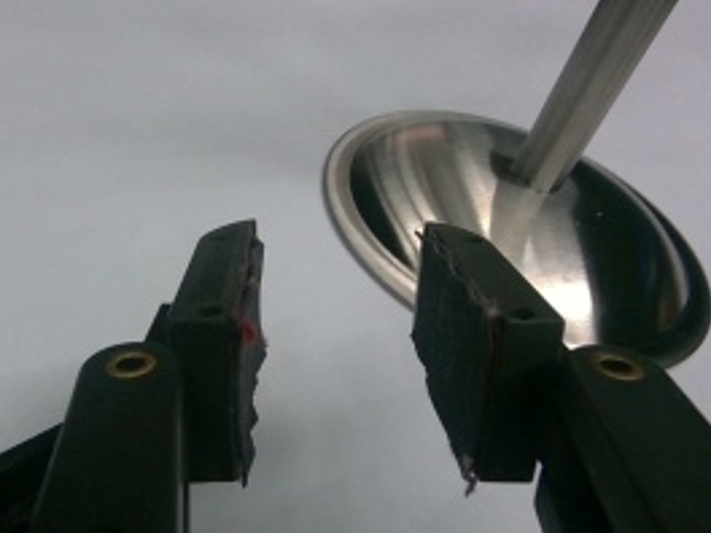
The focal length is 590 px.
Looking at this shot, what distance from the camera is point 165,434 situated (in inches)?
2.27

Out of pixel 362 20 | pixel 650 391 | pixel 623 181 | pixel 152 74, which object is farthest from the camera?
pixel 362 20

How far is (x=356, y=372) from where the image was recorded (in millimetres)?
160

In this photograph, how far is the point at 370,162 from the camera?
0.736 ft

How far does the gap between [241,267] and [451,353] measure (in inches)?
1.33

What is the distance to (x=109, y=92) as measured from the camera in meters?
0.226

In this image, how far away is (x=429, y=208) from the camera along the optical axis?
0.212 m

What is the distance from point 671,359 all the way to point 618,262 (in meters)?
0.038

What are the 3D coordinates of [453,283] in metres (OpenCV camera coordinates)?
(0.014, 0.002, 0.087)

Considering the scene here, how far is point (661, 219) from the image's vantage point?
0.245 metres

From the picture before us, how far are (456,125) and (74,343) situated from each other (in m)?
0.181

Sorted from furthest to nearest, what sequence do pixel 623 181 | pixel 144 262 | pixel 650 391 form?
pixel 623 181
pixel 144 262
pixel 650 391

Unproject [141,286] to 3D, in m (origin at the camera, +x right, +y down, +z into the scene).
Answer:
(-0.061, 0.006, 0.160)

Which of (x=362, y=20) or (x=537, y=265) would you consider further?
(x=362, y=20)

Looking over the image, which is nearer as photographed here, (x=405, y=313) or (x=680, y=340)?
(x=405, y=313)

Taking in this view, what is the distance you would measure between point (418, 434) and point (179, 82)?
0.589 feet

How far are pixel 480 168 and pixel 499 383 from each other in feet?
0.562

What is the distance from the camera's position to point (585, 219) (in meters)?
0.227

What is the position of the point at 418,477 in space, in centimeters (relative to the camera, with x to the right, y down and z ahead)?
(1.5, 5.0, 14.3)

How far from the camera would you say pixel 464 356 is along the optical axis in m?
0.083

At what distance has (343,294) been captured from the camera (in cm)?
18.0

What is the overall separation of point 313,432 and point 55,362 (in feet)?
0.215

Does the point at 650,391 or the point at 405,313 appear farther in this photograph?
the point at 405,313
